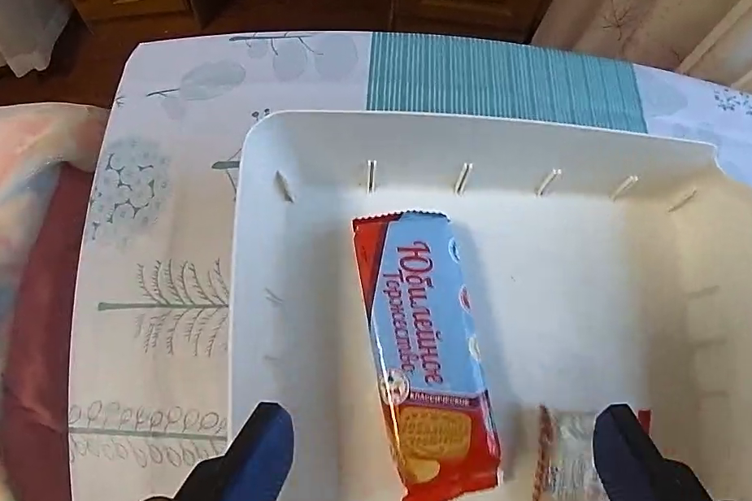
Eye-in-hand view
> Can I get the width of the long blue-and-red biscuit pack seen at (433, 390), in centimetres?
5.6 centimetres
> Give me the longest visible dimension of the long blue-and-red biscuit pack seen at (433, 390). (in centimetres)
16.6 centimetres
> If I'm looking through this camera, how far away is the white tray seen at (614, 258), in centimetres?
34.6 centimetres
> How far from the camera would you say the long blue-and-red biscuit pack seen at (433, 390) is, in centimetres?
26.6 centimetres
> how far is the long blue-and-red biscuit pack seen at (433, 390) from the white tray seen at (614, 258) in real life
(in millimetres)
171 millimetres
